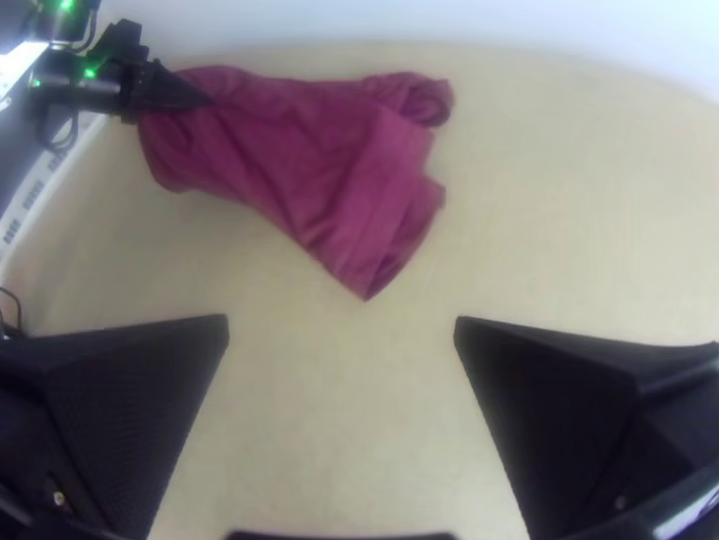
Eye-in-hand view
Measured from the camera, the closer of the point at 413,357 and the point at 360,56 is the point at 413,357.
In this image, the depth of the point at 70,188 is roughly 56 cm.
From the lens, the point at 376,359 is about 28 cm away.
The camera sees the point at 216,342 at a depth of 10 cm.
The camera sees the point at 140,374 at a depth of 6 cm.
